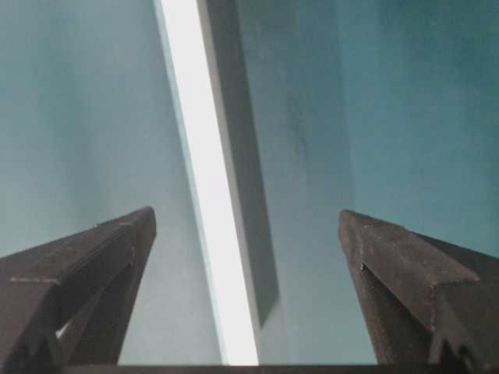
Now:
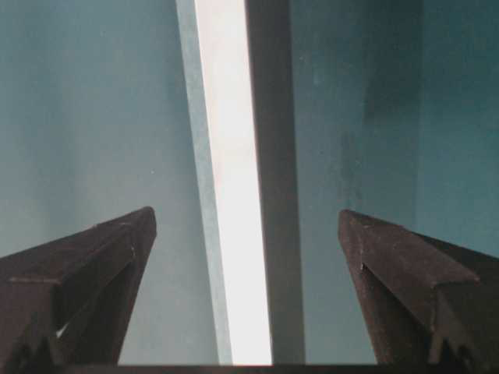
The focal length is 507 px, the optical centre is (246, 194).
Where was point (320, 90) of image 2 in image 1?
[263, 57]
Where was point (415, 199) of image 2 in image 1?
[346, 137]
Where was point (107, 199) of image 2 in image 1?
[111, 155]
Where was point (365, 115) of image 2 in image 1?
[299, 74]
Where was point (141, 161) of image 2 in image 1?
[135, 122]
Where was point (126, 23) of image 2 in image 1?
[119, 18]
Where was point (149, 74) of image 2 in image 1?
[137, 55]
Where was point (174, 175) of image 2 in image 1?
[160, 132]
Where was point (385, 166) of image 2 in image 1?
[320, 112]
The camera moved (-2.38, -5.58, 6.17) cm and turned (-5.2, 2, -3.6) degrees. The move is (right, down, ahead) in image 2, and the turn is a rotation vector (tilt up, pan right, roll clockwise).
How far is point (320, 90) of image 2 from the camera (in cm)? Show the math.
Same point in image 1: (263, 57)
Lens distortion: small
With the camera's turn undone = (263, 57) rotated by (5.2, -2, 3.6) degrees = (256, 7)
Disparity in y = 7 - 90 = -83 px
Pixels from centre = 7 - 194 = -187 px
Depth = (focal length * move down - pixels from centre * move ahead) / disparity = (507 * (-5.58) - (-187) * 6.17) / (-83) = (-2829.06 - (-1153.79)) / (-83) = -1675.27 / (-83) = 20.2 cm
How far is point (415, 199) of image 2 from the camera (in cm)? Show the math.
Same point in image 1: (346, 137)
Lens distortion: small
With the camera's turn undone = (346, 137) rotated by (5.2, -2, 3.6) degrees = (334, 96)
Disparity in y = 96 - 199 = -103 px
Pixels from centre = 96 - 194 = -98 px
Depth = (focal length * move down - pixels from centre * move ahead) / disparity = (507 * (-5.58) - (-98) * 6.17) / (-103) = (-2829.06 - (-604.66)) / (-103) = -2224.4 / (-103) = 21.6 cm
